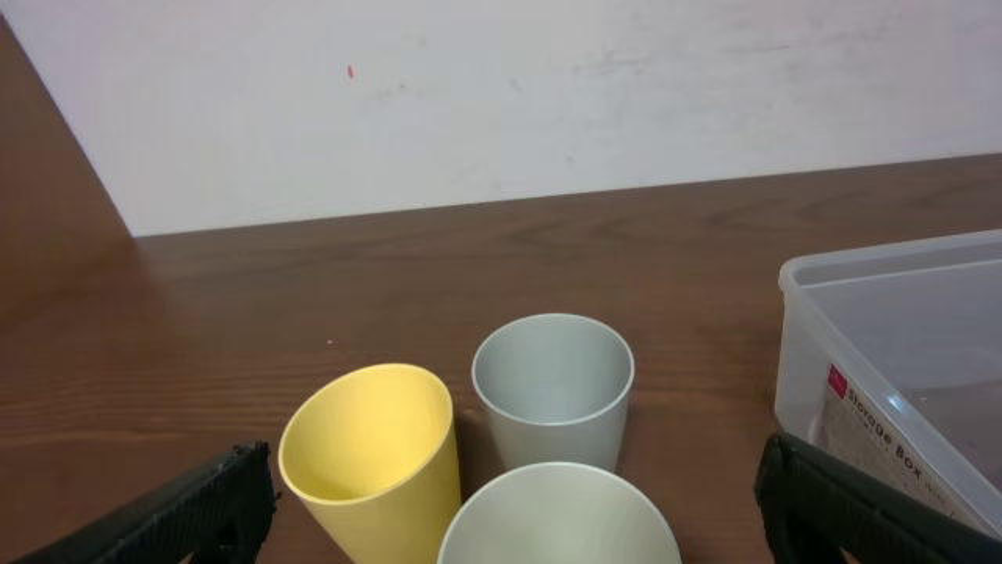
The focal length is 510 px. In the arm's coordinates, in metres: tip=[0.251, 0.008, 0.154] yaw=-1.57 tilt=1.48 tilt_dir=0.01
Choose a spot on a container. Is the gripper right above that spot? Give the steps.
Container: pixel (888, 386)
Going straight down, the gripper lands: below the image
Error right in the image ≈ 0.138 m
Error up in the image ≈ 0.080 m
Image right, in the arm's axes = (cos(yaw), sin(yaw)) = (cos(-1.57), sin(-1.57)) = (0.001, -1.000)
Image up, in the arm's axes = (-sin(yaw), cos(yaw)) = (1.000, 0.001)
Move = error right * image right + error up * image up = 0.138 * (0.001, -1.000) + 0.080 * (1.000, 0.001) = (0.080, -0.138) m
New position = tip + move = (0.251, 0.008) + (0.080, -0.138) = (0.331, -0.130) m
Length of the move = sqrt(0.080^2 + (-0.138)^2) = 0.160 m
Lined up (within 0.02 m)? 0.160 >= 0.02, so no
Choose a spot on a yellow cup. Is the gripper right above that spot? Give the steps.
Yellow cup: pixel (367, 448)
Going straight down, the gripper lands: below the image
Error right in the image ≈ -0.089 m
Error up in the image ≈ 0.121 m
Image right, in the arm's axes = (cos(yaw), sin(yaw)) = (cos(-1.57), sin(-1.57)) = (0.001, -1.000)
Image up, in the arm's axes = (-sin(yaw), cos(yaw)) = (1.000, 0.001)
Move = error right * image right + error up * image up = -0.089 * (0.001, -1.000) + 0.121 * (1.000, 0.001) = (0.121, 0.089) m
New position = tip + move = (0.251, 0.008) + (0.121, 0.089) = (0.372, 0.097) m
Length of the move = sqrt(0.121^2 + 0.089^2) = 0.150 m
Lined up (within 0.02 m)? 0.150 >= 0.02, so no
